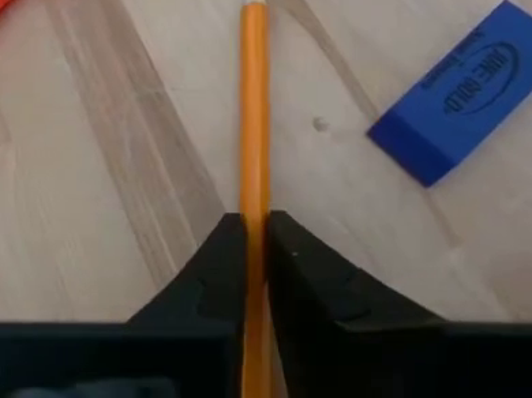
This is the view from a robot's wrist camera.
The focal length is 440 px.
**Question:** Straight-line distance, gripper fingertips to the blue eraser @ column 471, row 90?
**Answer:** Roughly 5.8 centimeters.

